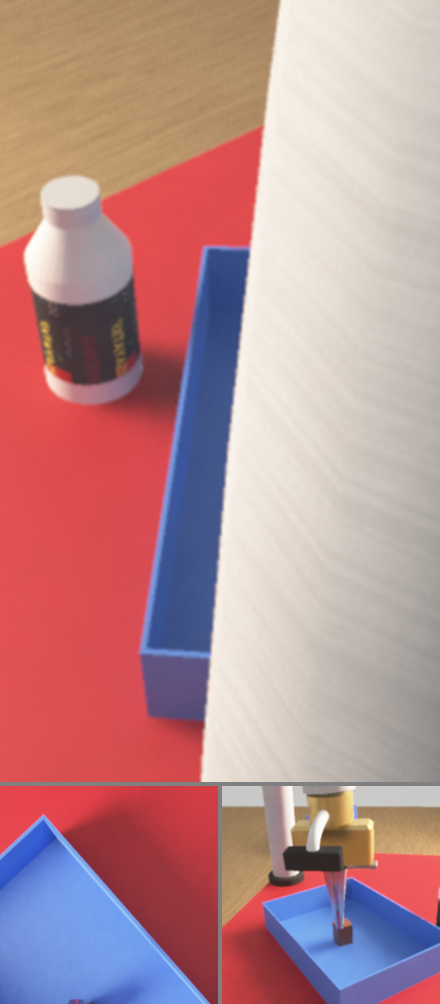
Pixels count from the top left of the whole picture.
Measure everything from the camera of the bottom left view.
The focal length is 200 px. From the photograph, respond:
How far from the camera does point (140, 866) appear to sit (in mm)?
189

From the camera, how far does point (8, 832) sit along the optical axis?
179 millimetres

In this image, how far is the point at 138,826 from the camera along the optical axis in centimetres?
18.8

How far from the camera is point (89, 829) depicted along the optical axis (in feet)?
0.605

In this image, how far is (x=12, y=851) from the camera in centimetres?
13.3

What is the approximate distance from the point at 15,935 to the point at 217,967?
0.193 m

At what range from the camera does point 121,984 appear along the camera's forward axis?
0.189 meters

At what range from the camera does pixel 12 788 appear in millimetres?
178

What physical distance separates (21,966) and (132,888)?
0.417 feet

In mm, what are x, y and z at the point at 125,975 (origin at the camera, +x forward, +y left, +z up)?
(189, -15, -76)

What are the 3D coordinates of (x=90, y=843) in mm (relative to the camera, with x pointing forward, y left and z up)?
(185, 17, 47)

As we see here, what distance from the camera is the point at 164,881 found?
0.629ft

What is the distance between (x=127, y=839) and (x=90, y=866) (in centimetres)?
4.1

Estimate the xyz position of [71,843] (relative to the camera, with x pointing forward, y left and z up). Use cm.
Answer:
(18.4, 3.5, 4.7)

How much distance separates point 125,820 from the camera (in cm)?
18.7
